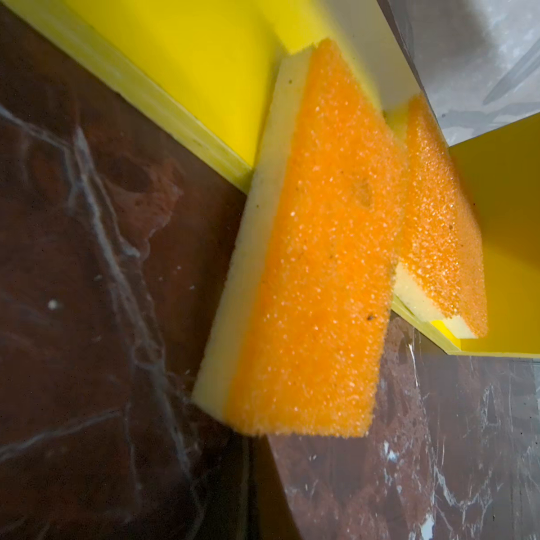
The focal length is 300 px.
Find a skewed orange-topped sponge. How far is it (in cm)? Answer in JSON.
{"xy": [290, 362], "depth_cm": 8.6}
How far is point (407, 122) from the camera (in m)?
0.17
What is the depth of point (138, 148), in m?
0.09
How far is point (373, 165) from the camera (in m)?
0.12
